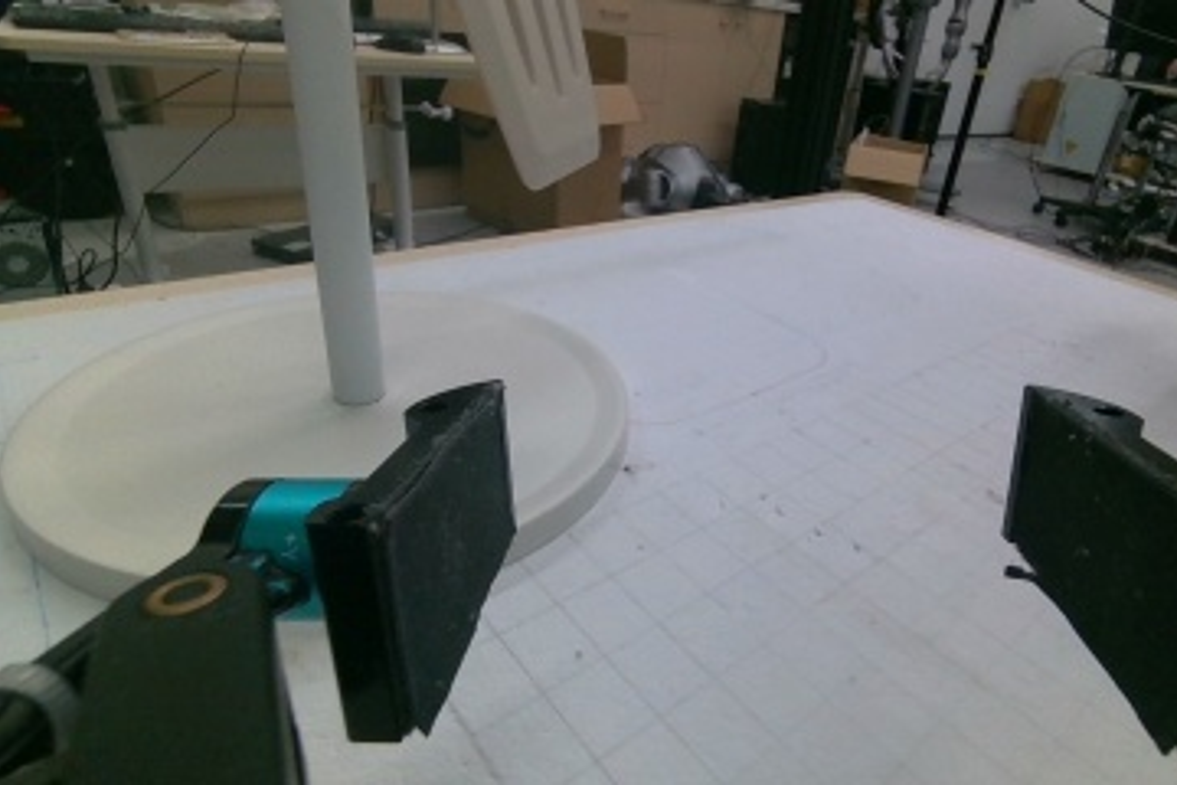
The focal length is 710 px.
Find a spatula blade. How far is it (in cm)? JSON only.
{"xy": [541, 83], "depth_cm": 22.0}
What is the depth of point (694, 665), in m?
0.197
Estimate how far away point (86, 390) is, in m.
0.263
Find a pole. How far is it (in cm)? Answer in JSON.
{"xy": [335, 210], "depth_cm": 23.8}
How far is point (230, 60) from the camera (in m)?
1.200
